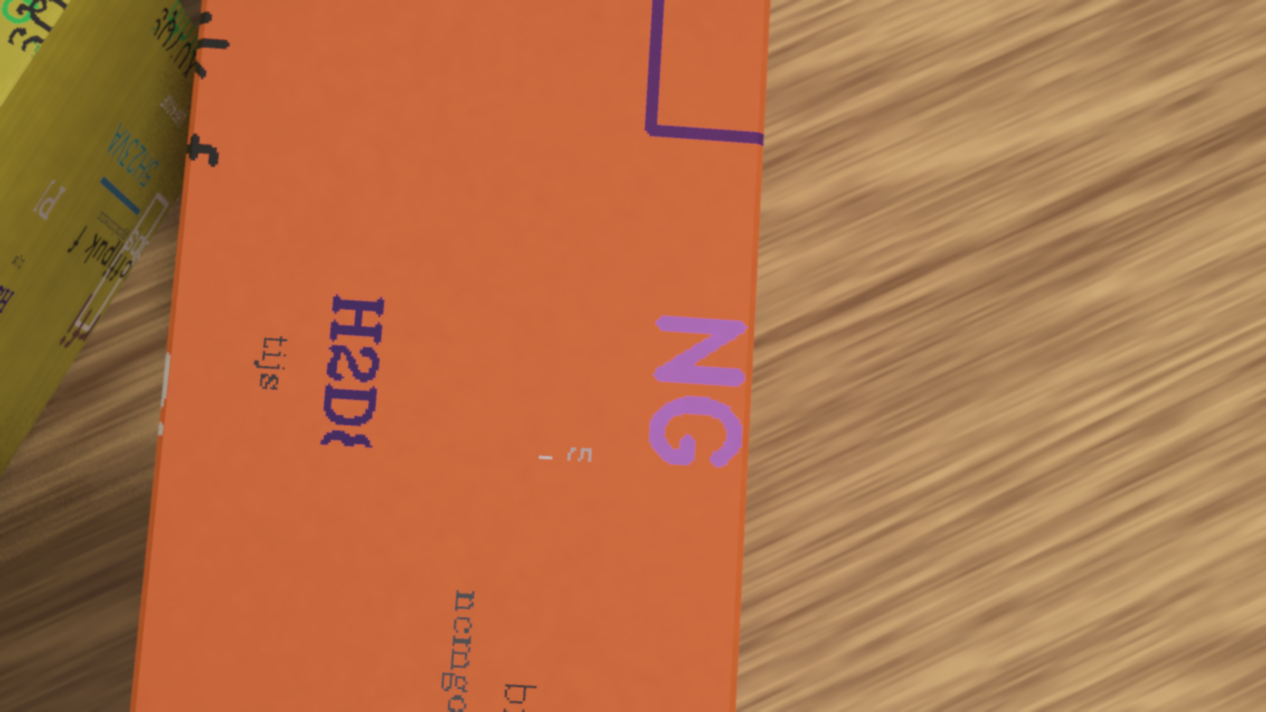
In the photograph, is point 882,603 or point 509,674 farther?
point 882,603

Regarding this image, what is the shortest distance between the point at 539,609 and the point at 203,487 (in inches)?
1.58

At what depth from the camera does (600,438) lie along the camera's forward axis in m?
0.184

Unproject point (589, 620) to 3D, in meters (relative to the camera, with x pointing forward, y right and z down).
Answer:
(0.182, -0.005, 0.030)

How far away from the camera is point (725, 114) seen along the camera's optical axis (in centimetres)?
19.1

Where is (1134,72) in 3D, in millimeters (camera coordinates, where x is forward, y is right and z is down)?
(275, 85, -48)

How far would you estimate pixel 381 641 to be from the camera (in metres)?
0.180

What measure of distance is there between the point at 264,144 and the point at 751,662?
119mm

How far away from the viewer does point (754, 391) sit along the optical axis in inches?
10.39

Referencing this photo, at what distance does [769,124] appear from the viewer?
0.270m

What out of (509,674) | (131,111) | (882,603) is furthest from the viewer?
(882,603)

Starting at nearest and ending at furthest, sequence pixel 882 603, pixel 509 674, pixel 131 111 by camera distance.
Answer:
pixel 509 674 < pixel 131 111 < pixel 882 603

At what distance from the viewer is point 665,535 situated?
7.22 inches

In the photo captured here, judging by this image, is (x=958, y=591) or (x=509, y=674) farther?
(x=958, y=591)

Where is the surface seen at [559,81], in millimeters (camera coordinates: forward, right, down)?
(190, -9, -32)

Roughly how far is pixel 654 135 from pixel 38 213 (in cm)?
8.6

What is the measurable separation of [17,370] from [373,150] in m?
0.083

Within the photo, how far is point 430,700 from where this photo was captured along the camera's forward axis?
0.179 m

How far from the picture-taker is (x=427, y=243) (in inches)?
7.34

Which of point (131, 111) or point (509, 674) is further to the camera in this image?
point (131, 111)

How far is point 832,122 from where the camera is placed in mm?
271

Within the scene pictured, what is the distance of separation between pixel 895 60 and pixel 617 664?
0.133 m

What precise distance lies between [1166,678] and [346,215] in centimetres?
15.6
